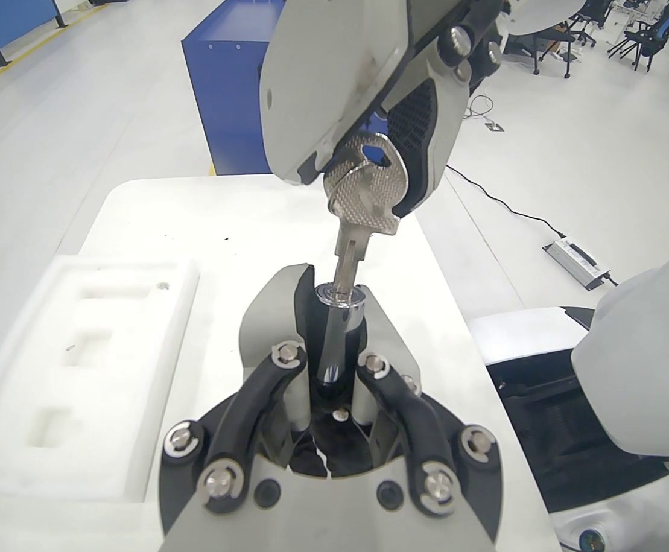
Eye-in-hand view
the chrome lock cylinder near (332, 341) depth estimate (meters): 0.106
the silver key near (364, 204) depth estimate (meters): 0.093
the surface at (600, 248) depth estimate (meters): 1.504
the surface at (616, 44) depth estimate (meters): 4.222
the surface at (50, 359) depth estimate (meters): 0.314
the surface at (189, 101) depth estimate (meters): 2.144
